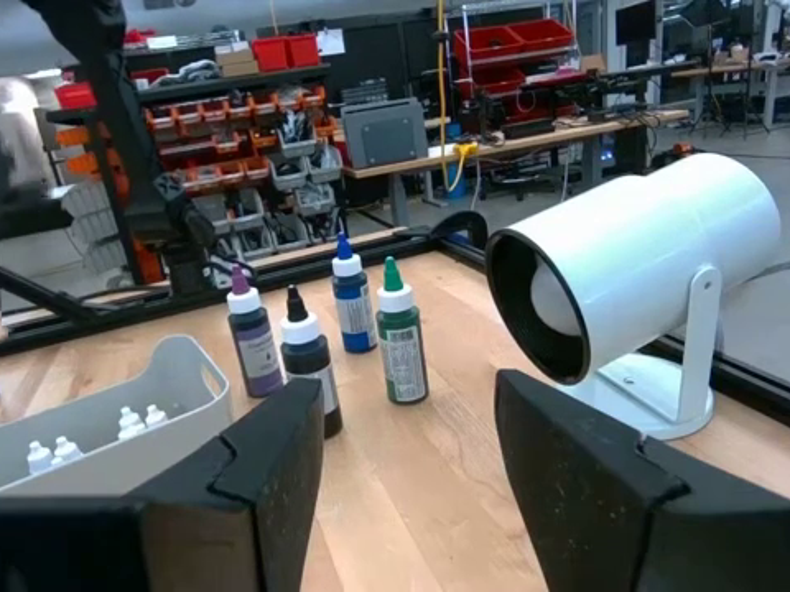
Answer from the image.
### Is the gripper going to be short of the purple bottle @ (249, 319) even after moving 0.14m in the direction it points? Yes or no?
Yes

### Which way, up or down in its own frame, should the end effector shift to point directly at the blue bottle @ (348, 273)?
Down

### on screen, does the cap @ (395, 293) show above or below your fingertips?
Above

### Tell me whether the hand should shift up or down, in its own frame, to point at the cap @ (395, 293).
Down

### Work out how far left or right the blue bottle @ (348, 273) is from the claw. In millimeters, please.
Left: 24mm

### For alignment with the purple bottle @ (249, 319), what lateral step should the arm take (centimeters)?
Left: 11cm

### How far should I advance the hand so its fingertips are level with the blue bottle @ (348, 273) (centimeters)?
39cm

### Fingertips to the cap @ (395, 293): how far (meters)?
0.30m

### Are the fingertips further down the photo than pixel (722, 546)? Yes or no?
No

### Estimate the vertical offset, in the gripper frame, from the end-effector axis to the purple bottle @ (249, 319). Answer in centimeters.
Down: 12cm

